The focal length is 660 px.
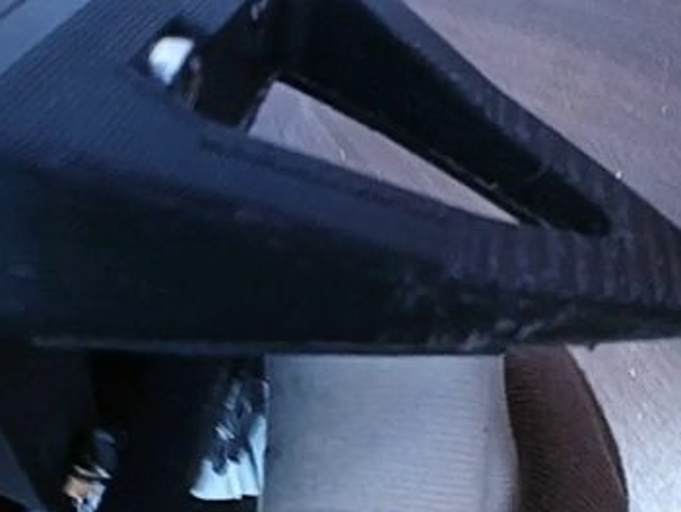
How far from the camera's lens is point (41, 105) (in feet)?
0.14

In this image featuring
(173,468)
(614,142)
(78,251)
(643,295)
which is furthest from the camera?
(614,142)

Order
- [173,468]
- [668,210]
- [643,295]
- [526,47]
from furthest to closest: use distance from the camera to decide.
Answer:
[526,47], [668,210], [173,468], [643,295]

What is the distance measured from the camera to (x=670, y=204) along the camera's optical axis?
16.7cm

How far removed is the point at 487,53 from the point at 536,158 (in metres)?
0.21

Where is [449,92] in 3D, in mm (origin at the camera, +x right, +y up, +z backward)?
(13, 20, -77)

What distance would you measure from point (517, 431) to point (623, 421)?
0.252 ft

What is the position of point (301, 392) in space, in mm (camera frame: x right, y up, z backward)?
(-5, -17, -83)

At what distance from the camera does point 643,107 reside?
0.18 meters

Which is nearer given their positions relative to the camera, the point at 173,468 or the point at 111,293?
the point at 111,293

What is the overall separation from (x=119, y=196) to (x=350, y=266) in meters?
0.02

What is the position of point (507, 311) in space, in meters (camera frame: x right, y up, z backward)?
(0.016, -0.005, -0.060)

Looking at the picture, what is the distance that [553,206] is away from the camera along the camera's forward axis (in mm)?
77

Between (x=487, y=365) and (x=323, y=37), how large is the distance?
48 millimetres

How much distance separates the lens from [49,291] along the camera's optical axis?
4.7 cm

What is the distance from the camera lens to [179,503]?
3.90 inches

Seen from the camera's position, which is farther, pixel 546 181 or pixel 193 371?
pixel 193 371

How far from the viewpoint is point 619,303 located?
0.06 metres

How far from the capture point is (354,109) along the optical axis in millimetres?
85

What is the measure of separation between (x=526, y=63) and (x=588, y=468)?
0.18m

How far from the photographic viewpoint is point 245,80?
7.3cm

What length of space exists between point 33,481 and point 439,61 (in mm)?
76
